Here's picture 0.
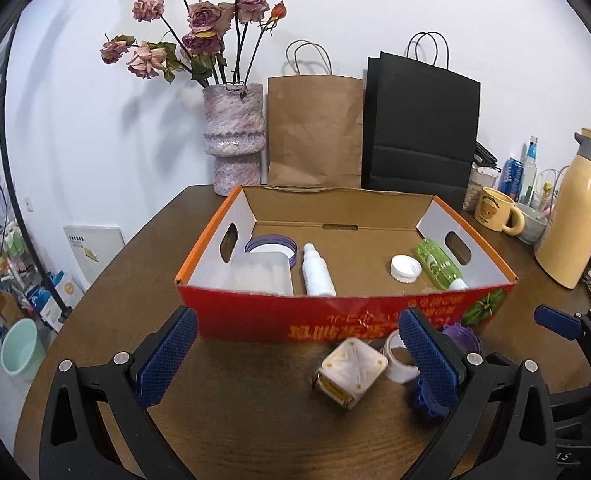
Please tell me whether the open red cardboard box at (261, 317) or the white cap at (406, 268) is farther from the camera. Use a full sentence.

Between the white cap at (406, 268) and the open red cardboard box at (261, 317), the one that lies farther from the camera is the white cap.

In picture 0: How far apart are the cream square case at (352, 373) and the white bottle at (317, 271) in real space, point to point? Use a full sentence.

The estimated distance from the white bottle at (317, 271) to the cream square case at (352, 373) is 0.123m.

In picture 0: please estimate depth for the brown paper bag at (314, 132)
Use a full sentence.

From the lens, the brown paper bag at (314, 132) is about 0.455m away.

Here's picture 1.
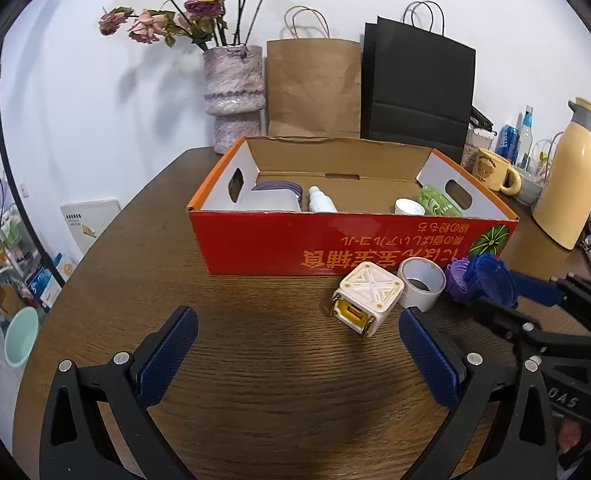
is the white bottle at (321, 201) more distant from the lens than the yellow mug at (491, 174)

no

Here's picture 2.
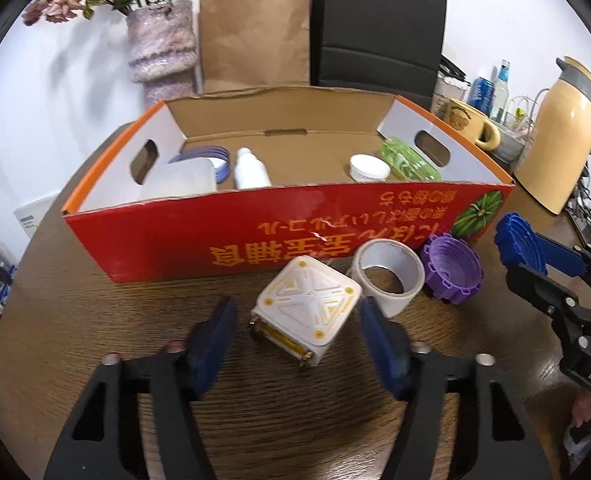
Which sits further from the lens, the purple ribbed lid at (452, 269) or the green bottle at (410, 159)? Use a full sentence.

Comparing the purple ribbed lid at (452, 269) and the green bottle at (410, 159), the more distant object is the green bottle.

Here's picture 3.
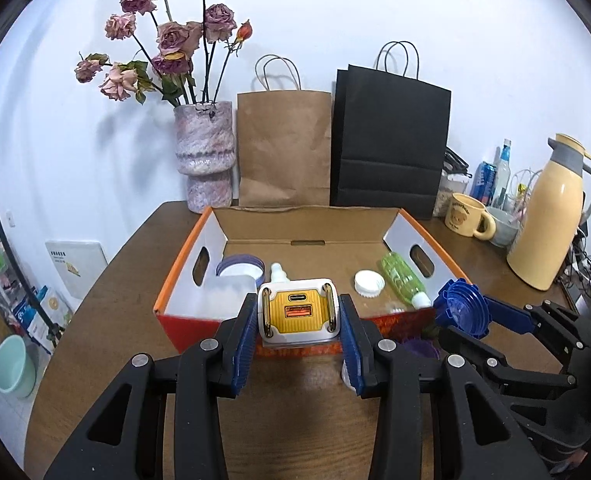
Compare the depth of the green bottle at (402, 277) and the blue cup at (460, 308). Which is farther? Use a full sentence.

Of the green bottle at (402, 277) and the blue cup at (460, 308), the one with the larger depth is the green bottle.

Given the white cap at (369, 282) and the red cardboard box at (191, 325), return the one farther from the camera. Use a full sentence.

Comparing the white cap at (369, 282) with the red cardboard box at (191, 325), the object at greater depth is the white cap.

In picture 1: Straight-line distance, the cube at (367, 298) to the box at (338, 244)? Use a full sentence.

The straight-line distance between the cube at (367, 298) and the box at (338, 244) is 0.050m.

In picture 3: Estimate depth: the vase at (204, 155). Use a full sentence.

The range from the camera to the vase at (204, 155) is 0.415m.

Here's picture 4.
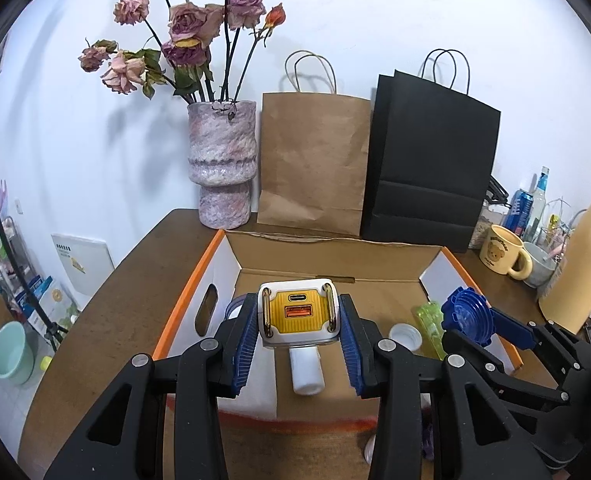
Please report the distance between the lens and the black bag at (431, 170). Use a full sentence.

Looking through the camera, the black bag at (431, 170) is about 0.364m away.

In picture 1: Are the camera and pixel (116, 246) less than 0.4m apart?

yes

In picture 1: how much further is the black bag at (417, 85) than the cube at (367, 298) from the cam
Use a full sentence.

Along the optical axis, the black bag at (417, 85) lies beyond the cube at (367, 298) by 0.213m.

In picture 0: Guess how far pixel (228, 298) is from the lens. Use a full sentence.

Seen from the camera, pixel (228, 298) lies at a depth of 0.165m.

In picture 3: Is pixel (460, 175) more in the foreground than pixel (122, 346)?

no

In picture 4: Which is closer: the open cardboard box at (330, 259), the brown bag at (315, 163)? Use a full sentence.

Of the open cardboard box at (330, 259) and the brown bag at (315, 163), the lower depth value goes to the open cardboard box.

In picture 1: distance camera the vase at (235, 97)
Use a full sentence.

The camera is separated from the vase at (235, 97) by 0.387m.

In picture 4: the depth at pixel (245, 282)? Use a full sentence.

From the lens, pixel (245, 282) is about 0.320m away.

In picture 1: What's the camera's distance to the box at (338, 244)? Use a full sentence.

The box at (338, 244) has a depth from the camera of 0.184m.

